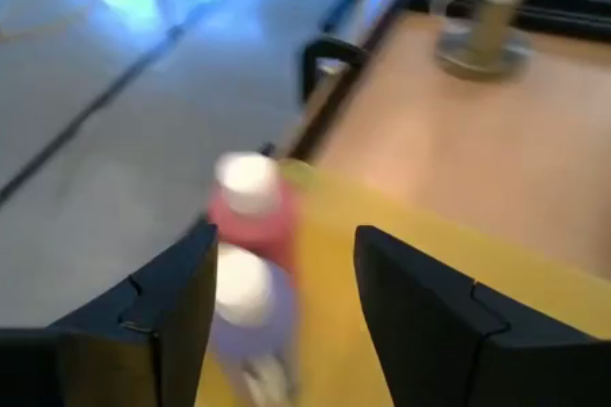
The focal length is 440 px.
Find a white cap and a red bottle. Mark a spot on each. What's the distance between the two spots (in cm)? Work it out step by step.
White cap: pixel (245, 280), depth ≈ 18.3 cm
Red bottle: pixel (250, 210), depth ≈ 22.3 cm
Offset in the image plane ≈ 2.5 cm
Depth offset = 22.3 - 18.3 = 4.0 cm
Distance = √(offset in the image plane² + depth offset²) = √(2.5² + 4.0²) = 4.7 cm
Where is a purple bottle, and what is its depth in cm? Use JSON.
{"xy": [257, 303], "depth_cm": 18.4}
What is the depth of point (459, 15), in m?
0.547
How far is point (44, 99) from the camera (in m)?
1.978
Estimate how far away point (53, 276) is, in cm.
137.1
